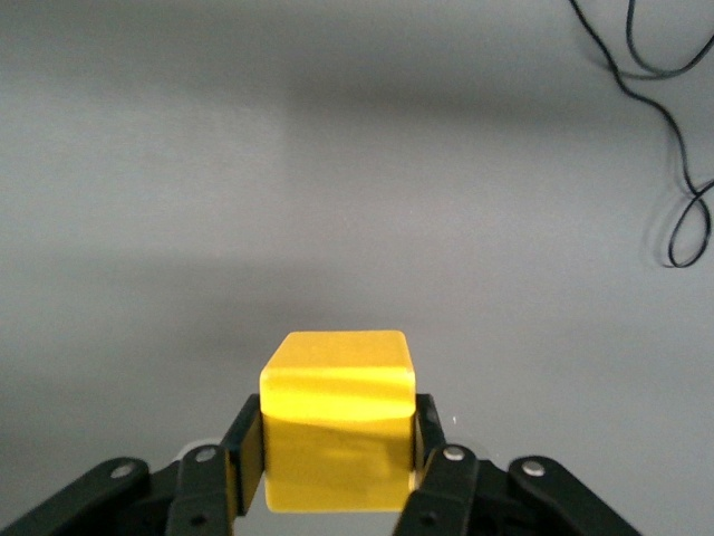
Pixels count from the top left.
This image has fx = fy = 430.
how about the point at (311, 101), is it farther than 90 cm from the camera No.
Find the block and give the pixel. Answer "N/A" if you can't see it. (338, 419)
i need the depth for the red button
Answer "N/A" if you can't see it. N/A
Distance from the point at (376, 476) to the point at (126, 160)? ~41.5 cm.
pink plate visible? No.
